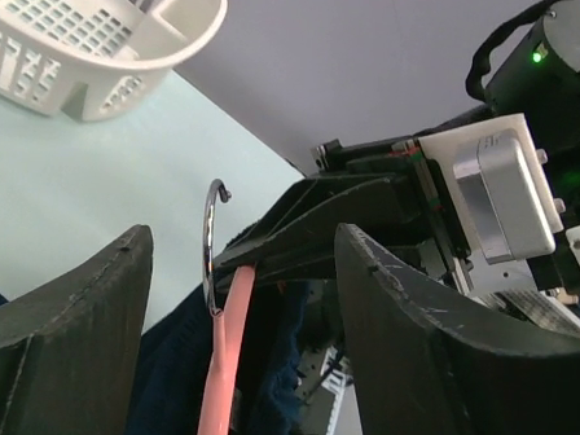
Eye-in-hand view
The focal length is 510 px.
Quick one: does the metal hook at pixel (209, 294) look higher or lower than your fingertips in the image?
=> lower
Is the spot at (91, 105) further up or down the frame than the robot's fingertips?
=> up
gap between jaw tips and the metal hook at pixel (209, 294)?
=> 0.148 m
